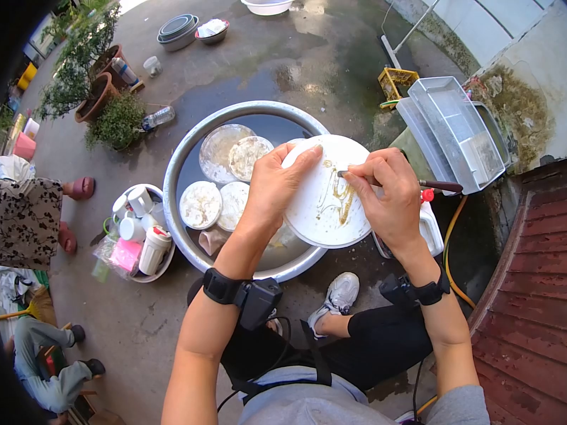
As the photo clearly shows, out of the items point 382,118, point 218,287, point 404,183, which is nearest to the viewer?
point 404,183

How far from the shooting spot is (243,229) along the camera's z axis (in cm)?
23.1

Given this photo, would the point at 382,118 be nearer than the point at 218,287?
No

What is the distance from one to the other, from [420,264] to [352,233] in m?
0.099

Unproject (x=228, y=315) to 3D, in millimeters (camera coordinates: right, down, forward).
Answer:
(-72, 128, 247)

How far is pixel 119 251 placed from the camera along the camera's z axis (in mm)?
575

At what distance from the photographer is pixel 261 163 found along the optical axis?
25.8 centimetres

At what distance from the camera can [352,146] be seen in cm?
26.7

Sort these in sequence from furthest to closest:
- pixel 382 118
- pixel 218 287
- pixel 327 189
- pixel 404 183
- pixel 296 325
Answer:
pixel 382 118 > pixel 296 325 > pixel 327 189 > pixel 218 287 > pixel 404 183

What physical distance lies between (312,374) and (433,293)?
308 millimetres

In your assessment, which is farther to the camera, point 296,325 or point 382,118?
point 382,118

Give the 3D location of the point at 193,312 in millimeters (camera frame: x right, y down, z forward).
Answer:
(-116, 122, 237)

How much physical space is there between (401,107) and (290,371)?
2.231ft

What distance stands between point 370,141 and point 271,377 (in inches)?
32.53

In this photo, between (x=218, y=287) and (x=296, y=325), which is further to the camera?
(x=296, y=325)

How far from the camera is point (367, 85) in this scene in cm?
90.1

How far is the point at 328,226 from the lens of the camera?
0.882 feet

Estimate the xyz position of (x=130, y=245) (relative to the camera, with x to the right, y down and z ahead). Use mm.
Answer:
(-534, 106, 614)

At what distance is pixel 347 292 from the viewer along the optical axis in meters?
0.640

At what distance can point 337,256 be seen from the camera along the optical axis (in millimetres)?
710

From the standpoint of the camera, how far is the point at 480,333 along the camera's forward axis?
39.8 centimetres

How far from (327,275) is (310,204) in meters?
0.503

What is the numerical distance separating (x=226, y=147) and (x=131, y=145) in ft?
1.858
